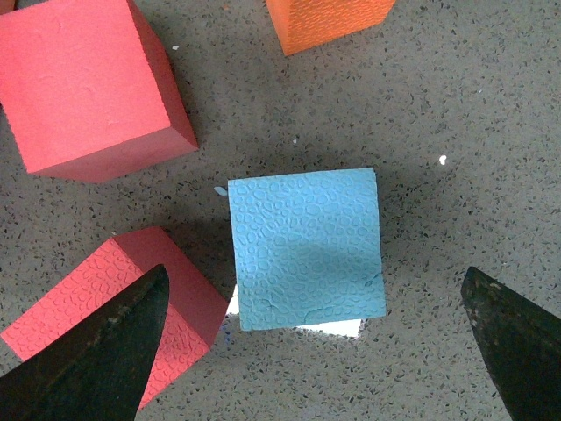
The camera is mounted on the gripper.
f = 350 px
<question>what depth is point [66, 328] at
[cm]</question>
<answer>approx. 13.3 centimetres</answer>
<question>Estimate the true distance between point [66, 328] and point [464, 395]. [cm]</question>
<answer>approx. 21.1 centimetres</answer>
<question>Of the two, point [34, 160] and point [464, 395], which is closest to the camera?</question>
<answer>point [34, 160]</answer>
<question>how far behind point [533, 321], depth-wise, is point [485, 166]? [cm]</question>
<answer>approx. 12.4 centimetres</answer>
